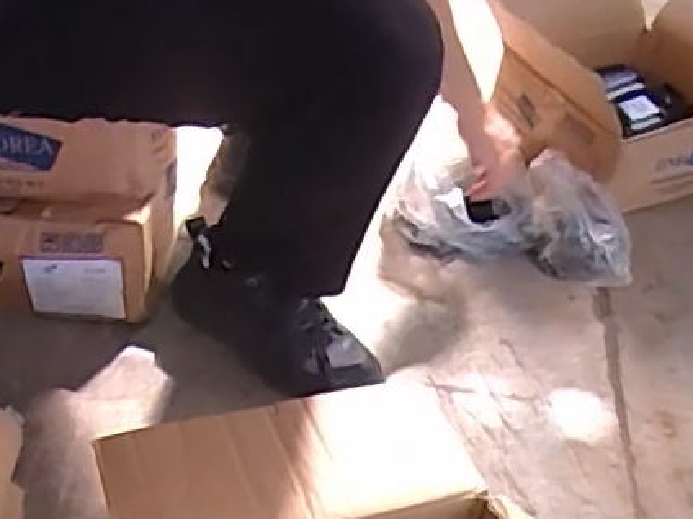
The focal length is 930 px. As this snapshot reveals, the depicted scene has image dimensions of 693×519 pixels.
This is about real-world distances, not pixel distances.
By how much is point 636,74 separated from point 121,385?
3.350ft

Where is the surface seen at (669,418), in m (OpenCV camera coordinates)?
(0.367, 0.182, 1.040)

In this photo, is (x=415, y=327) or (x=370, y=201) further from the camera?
(x=415, y=327)

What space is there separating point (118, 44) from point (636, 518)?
27.60 inches

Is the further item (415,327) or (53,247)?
(415,327)

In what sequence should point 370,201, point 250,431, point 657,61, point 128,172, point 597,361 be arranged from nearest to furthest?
point 250,431 → point 370,201 → point 128,172 → point 597,361 → point 657,61

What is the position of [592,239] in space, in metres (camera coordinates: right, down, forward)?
(0.314, -0.025, 1.186)

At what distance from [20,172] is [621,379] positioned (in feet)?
2.30

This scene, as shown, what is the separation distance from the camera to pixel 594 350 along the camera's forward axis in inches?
43.78

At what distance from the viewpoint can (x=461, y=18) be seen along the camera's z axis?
1.73 metres

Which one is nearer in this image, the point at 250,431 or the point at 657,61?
the point at 250,431

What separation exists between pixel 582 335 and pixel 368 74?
519 mm

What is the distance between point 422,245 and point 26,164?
50.9 cm

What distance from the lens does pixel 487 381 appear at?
1058mm

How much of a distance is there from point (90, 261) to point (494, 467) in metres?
0.47

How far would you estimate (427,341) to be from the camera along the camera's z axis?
1105 mm

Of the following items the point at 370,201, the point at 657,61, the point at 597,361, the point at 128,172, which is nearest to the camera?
the point at 370,201

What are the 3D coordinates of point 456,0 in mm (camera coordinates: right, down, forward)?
(202, -471, 1726)

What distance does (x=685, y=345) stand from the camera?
3.773 ft

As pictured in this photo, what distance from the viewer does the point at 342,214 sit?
89.6 centimetres

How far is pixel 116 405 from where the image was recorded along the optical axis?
95.2cm

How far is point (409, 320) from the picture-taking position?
1133 mm

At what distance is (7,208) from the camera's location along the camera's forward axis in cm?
98.8
